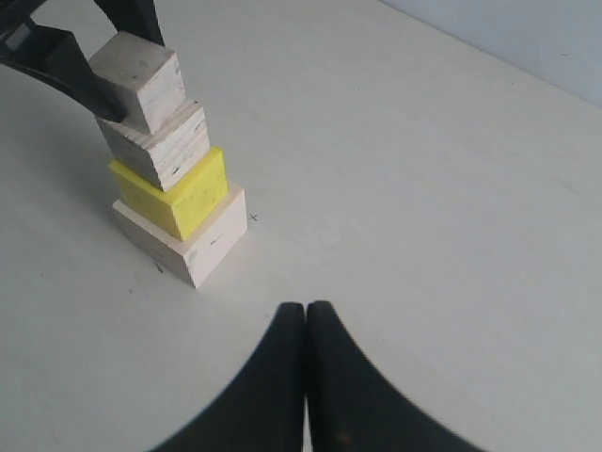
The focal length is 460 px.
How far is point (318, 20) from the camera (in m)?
0.653
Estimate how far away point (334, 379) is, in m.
0.080
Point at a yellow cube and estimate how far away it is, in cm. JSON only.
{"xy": [179, 209], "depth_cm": 34.6}
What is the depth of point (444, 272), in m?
0.471
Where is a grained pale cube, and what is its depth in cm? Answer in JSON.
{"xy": [141, 70], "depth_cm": 27.3}
